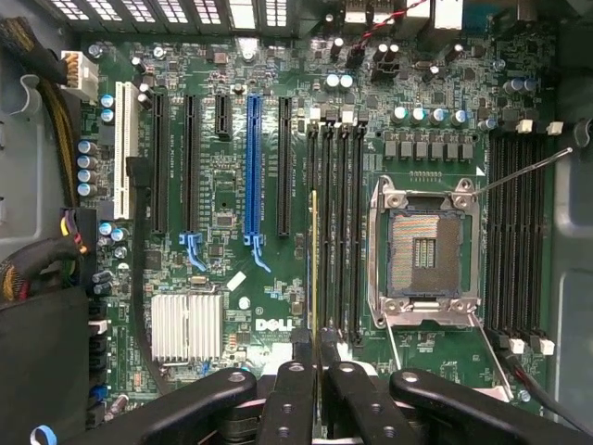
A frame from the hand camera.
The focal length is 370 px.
- To grasp the open silver processor socket located at (428, 249), what opening width is needed?
A) 0.046 m
B) 0.078 m
- B
- How far off is the open silver processor socket located at (428, 249) from whoever took this picture?
A) 0.248 m
B) 2.117 m
C) 0.507 m
D) 1.036 m
- A
- distance camera the green motherboard located at (233, 184)
A) 0.244 m
B) 0.134 m
- A
- What distance separates the green motherboard located at (233, 184) from the open silver processor socket located at (428, 249)?
A) 0.668 m
B) 0.139 m
C) 0.305 m
D) 1.461 m
- B
